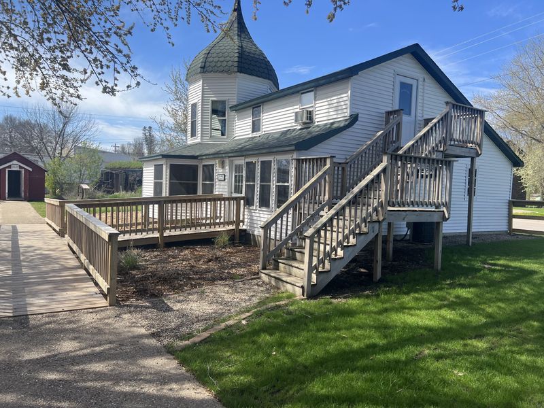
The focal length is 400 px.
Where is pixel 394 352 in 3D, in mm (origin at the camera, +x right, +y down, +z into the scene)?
(1245, 1507, 4090)

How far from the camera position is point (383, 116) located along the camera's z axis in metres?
11.6

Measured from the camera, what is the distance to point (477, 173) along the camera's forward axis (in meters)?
14.2

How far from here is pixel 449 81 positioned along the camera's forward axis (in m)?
12.5

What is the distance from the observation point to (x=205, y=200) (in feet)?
37.2

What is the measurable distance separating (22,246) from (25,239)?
1.21 m

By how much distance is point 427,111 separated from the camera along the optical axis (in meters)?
12.4

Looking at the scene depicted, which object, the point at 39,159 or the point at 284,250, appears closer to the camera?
the point at 284,250

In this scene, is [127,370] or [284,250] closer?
[127,370]

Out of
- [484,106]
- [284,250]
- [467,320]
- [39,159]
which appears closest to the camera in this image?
[467,320]

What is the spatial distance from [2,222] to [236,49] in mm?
11427

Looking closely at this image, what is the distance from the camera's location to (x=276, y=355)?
4047 millimetres

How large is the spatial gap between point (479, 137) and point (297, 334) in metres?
8.76

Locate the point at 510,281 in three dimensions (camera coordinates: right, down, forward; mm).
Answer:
(4178, 1353, 7070)

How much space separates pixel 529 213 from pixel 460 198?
65.3 feet

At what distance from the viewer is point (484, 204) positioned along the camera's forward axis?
576 inches

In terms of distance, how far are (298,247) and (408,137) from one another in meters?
6.26

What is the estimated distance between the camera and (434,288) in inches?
260

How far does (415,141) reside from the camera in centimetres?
897

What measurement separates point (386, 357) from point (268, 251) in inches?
164

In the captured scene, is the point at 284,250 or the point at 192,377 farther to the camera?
the point at 284,250

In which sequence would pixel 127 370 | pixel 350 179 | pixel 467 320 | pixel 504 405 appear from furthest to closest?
pixel 350 179
pixel 467 320
pixel 127 370
pixel 504 405

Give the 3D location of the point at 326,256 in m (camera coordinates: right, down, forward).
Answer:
(0.88, 0.84, 6.45)
